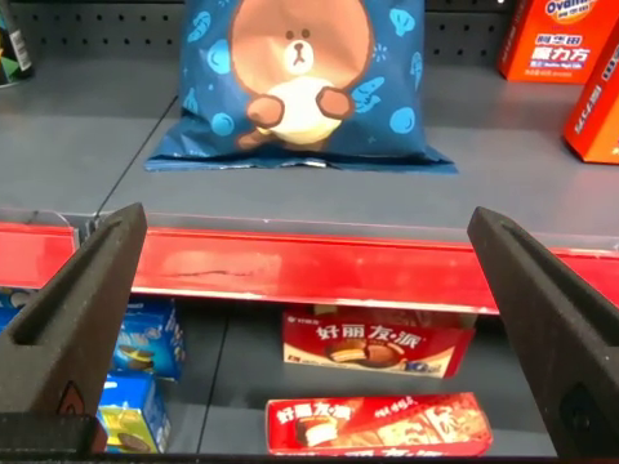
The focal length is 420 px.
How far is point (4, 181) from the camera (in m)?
0.286
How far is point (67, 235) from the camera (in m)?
0.256
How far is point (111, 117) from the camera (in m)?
0.368
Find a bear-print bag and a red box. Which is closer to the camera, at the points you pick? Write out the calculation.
Bear-print bag: at (301, 70), depth ≈ 25.9 cm
Red box: at (432, 424), depth ≈ 47.0 cm
Depths: 25.9 < 47.0
Closer to the camera: bear-print bag
